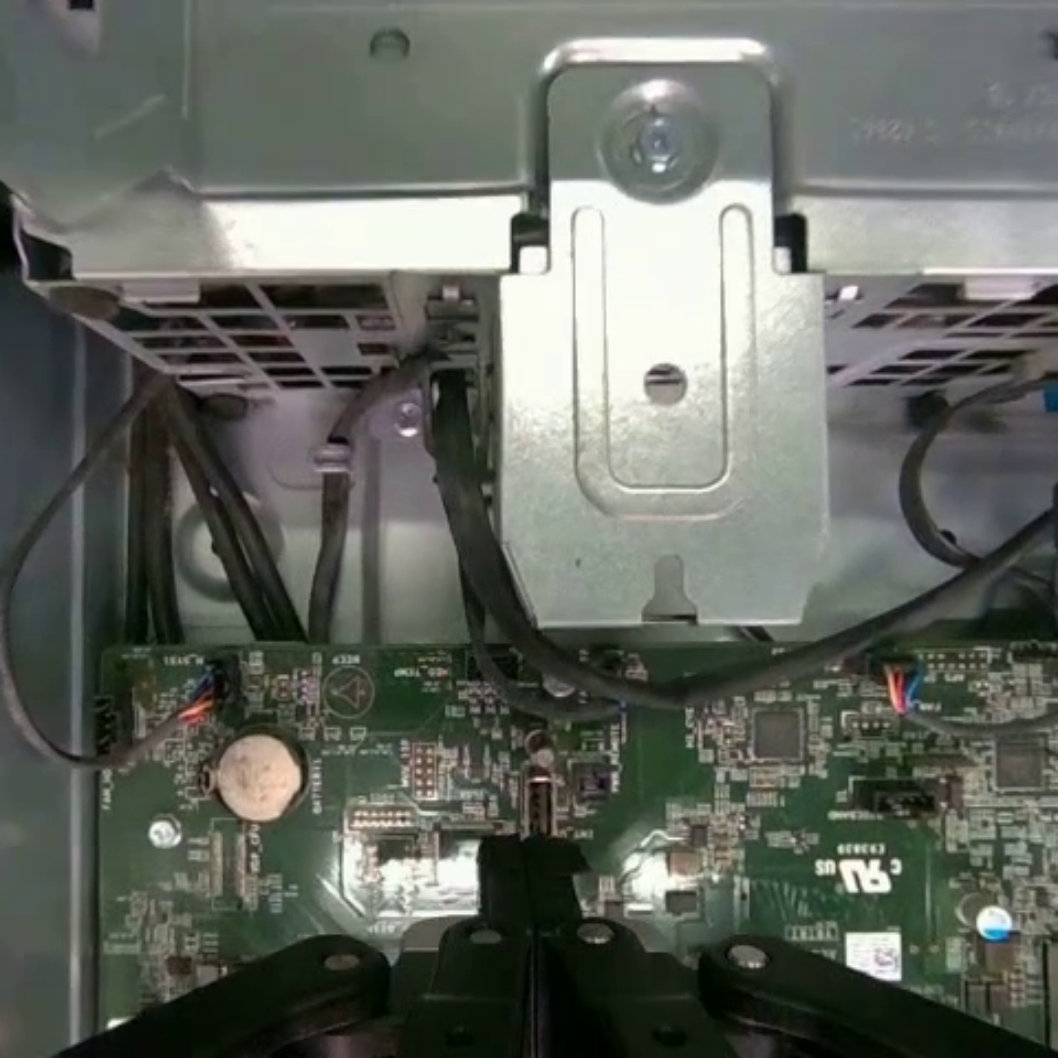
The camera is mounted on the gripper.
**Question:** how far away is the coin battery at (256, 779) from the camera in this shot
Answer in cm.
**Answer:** Roughly 20.3 cm.

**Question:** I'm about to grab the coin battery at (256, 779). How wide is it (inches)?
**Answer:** Roughly 0.8 in.

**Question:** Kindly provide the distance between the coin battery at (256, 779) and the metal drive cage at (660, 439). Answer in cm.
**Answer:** Roughly 12.8 cm.

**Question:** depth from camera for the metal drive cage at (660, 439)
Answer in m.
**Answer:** Roughly 0.129 m.

